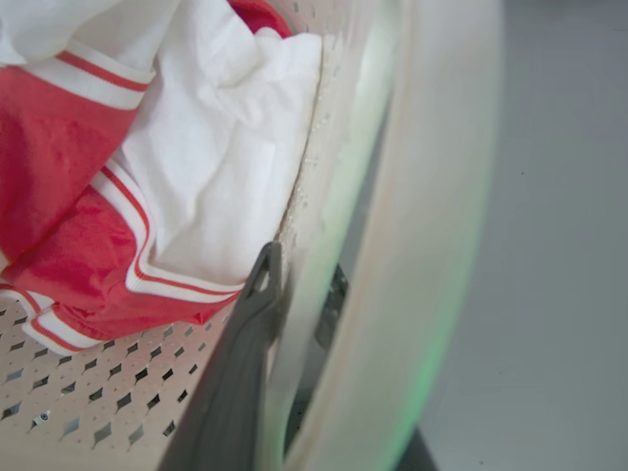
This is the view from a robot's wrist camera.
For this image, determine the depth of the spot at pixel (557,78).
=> around 39.2 centimetres
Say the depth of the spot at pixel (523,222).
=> around 39.9 centimetres
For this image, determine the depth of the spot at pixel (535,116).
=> around 39.5 centimetres
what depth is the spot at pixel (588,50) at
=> around 38.9 centimetres
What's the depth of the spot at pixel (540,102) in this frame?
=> around 39.4 centimetres
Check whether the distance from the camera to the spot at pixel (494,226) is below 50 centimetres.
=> yes
